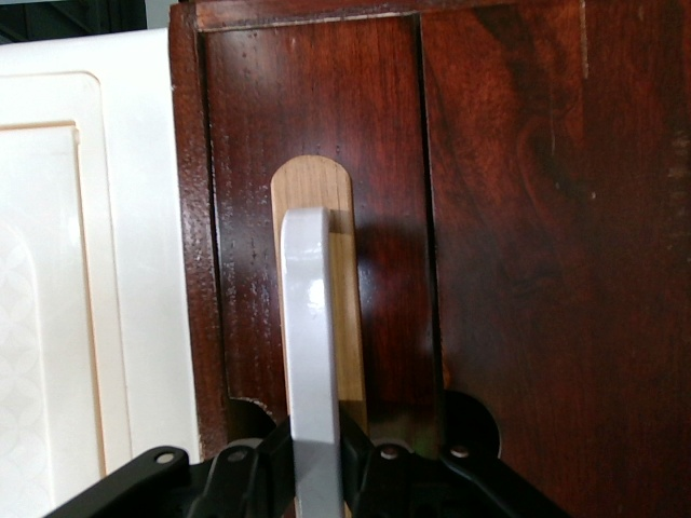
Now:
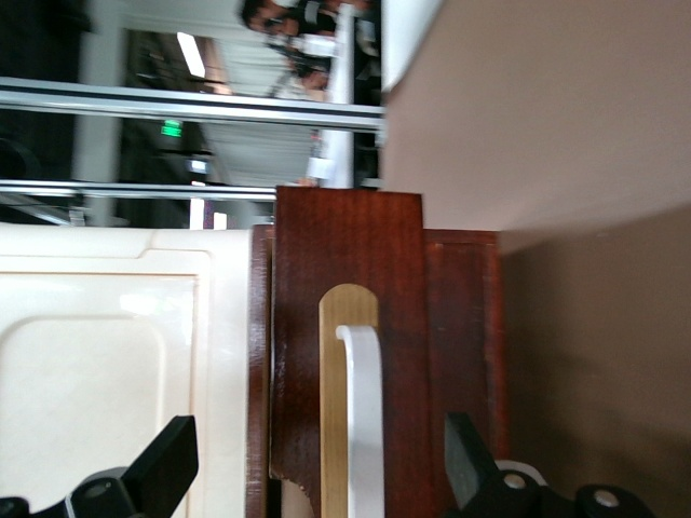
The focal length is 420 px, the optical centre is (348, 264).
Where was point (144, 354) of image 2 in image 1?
[5, 278]
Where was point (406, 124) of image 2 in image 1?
out of view
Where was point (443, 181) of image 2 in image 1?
out of view
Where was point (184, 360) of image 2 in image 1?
[73, 287]
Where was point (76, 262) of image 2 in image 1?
out of view
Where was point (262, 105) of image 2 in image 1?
out of view
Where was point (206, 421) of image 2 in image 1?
[125, 395]
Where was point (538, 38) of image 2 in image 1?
out of view
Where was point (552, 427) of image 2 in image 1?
out of view
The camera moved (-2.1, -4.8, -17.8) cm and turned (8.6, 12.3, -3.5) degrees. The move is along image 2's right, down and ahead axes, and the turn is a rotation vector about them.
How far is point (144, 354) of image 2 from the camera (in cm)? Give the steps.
Match in image 1: (5, 278)
Lens distortion: small
Without the rotation = (5, 278) rotated by (-8.6, -12.3, 3.5) degrees = (-191, 324)
Parallax in x = -191 - 144 = -335 px
Pixels from centre = -191 - 348 = -539 px
Depth = (focal length * move right - pixels from centre * move ahead) / parallax = (420 * (-2.1) - (-539) * (-17.8)) / (-335) = (-882 - 9594.2) / (-335) = -10476.2 / (-335) = 31.3 cm
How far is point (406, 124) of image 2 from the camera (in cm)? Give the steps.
Match in image 1: out of view, so can't triangulate
Estimated depth: about 60.3 cm
